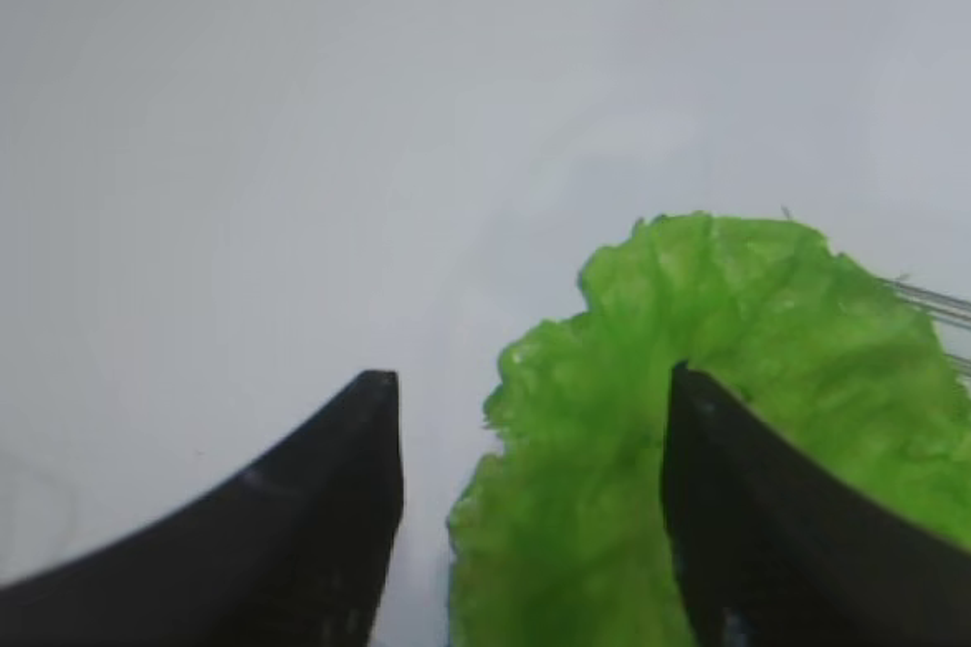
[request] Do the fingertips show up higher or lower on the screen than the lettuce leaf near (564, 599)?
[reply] higher
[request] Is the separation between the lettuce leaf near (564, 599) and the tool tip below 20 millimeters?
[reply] nope
